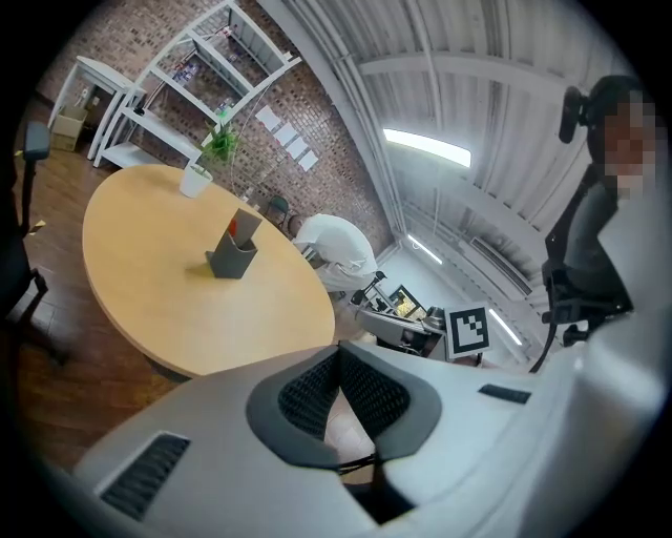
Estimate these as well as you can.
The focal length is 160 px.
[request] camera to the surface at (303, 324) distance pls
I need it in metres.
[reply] 0.47 metres.
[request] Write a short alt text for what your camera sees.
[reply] A tilted fisheye view of a room with a rounded wooden table, white shelves and a brick wall, seen past a robot's dark gripper.
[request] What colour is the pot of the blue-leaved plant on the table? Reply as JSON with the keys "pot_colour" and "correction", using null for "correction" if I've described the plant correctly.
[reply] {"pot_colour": "white", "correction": "The plant's leaves are green, not blue."}
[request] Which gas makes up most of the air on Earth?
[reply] Nitrogen
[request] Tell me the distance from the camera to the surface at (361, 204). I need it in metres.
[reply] 3.45 metres.
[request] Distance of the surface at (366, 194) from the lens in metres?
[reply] 3.34 metres.
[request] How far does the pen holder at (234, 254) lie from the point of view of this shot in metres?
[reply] 0.33 metres.
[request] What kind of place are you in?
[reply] You could call it an indoor workspace, with a brick wall, a wood-look floor and a white ceiling with exposed beams.
